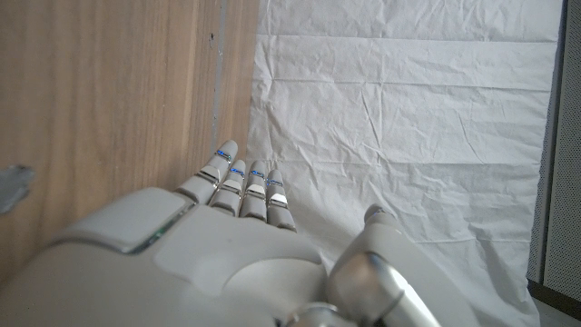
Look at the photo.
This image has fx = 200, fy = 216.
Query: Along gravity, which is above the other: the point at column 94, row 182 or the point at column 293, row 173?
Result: It's the point at column 293, row 173.
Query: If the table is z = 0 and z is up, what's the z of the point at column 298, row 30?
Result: Its height is 4.3 in.
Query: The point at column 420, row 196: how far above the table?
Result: It's 19.0 in up.
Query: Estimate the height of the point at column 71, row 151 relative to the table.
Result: Its height is 0.0 in.
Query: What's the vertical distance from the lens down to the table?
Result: It's 3.9 in up.
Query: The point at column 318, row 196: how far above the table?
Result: Its height is 7.8 in.
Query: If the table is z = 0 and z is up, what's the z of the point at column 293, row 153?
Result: Its height is 4.9 in.
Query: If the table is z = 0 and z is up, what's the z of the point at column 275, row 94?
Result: It's 2.5 in up.
